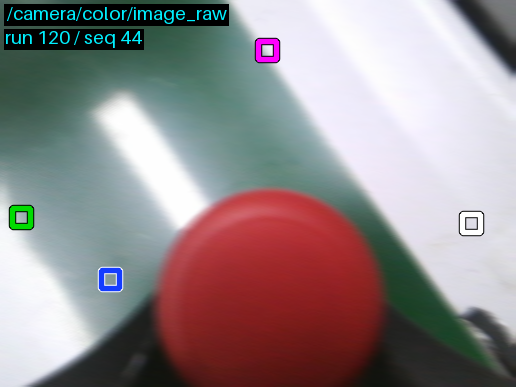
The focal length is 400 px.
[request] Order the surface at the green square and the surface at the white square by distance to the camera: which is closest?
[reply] The surface at the green square
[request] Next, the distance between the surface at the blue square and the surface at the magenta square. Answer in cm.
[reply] 19.2 cm
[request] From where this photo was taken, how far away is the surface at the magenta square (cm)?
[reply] 28.9 cm
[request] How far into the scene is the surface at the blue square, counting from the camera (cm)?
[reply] 18.1 cm
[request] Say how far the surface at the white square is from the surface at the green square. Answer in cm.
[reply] 27.1 cm
